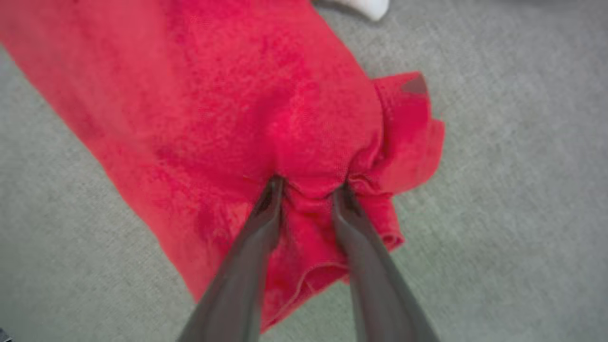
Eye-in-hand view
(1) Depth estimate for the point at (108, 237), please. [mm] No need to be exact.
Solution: ~98 millimeters
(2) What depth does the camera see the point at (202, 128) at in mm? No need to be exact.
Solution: ~94 millimeters
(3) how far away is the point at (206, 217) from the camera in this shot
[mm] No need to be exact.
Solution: ~103 millimeters
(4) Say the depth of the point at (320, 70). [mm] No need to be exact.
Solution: ~90 millimeters
